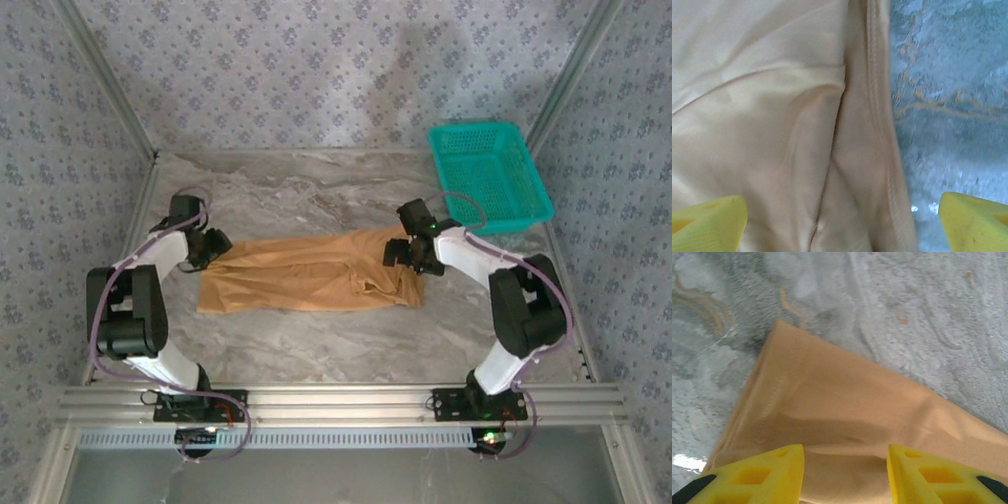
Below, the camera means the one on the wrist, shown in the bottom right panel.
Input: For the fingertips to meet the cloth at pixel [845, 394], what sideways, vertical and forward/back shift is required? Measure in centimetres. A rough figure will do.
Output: I'd say 0 cm to the right, 1 cm up and 5 cm forward.
